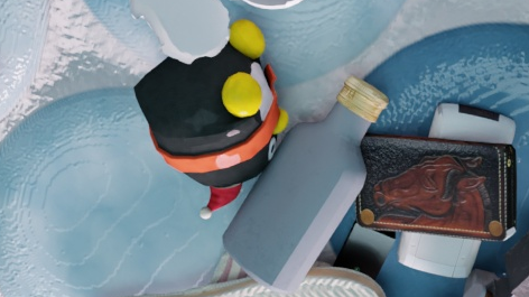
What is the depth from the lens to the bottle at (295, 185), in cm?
75.7
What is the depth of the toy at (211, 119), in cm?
74.5
